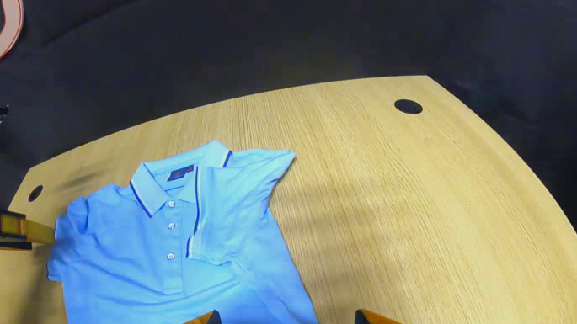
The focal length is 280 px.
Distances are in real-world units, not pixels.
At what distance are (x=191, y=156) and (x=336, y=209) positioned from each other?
23.3 centimetres

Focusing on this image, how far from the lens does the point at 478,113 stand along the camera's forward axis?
544 millimetres

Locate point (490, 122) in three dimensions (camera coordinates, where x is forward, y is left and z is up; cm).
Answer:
(52.9, -49.9, 13.6)

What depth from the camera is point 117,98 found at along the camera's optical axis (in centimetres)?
45.1

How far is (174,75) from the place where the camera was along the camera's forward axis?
17.66 inches

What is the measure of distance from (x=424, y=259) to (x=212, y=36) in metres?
0.476

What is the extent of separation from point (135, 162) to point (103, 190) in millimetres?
87

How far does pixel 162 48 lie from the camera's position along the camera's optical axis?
0.396 m

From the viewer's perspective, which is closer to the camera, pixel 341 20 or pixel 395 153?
pixel 395 153

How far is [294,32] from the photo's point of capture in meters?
0.422

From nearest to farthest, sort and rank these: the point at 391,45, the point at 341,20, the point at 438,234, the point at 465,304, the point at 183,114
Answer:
the point at 465,304 < the point at 438,234 < the point at 341,20 < the point at 391,45 < the point at 183,114

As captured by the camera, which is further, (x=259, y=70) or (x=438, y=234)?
(x=259, y=70)

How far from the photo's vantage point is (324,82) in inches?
21.28

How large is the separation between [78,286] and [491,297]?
1.627ft

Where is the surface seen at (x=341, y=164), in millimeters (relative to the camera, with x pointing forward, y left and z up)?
(357, -71, -3)

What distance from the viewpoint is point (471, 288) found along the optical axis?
200 millimetres

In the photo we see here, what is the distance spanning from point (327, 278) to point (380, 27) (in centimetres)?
47.6

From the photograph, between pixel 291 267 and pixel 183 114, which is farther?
pixel 183 114

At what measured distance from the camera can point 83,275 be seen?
248 millimetres

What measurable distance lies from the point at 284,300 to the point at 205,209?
0.152m

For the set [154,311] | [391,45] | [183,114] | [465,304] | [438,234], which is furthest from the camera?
[183,114]

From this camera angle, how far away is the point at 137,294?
0.226 m

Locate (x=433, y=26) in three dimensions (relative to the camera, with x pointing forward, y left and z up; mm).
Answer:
(416, -283, 320)
